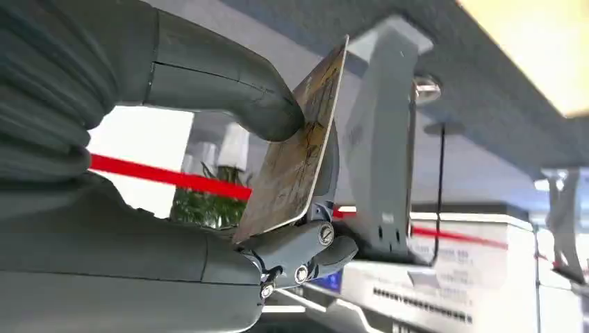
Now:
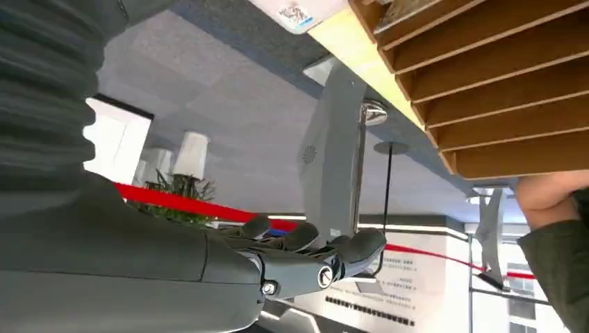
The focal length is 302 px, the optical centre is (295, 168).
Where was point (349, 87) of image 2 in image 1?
[397, 58]
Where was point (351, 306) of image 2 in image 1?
[400, 299]
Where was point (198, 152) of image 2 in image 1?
[241, 142]
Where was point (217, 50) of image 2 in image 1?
[255, 32]
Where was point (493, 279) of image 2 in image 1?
[571, 274]
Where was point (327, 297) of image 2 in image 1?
[375, 289]
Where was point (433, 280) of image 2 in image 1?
[492, 274]
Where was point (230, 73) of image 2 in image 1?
[268, 57]
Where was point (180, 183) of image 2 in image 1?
[225, 174]
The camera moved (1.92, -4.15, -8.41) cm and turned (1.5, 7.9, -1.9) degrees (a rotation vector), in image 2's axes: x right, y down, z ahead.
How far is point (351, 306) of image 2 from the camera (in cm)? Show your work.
In image 1: (400, 299)
Lens distortion: small
With the camera's turn undone = (400, 299) rotated by (-1.5, -7.9, 1.9) degrees = (352, 306)
Parallax in x = 352 - 351 = 1 px, too small to triangulate
Depth ≈ 602.4 cm
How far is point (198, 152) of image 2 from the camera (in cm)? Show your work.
In image 1: (241, 142)
Lens distortion: small
With the camera's turn undone = (241, 142) rotated by (-1.5, -7.9, 1.9) degrees = (198, 147)
Parallax in y = 147 - 152 = -5 px, too small to triangulate
Depth ≈ 295.6 cm
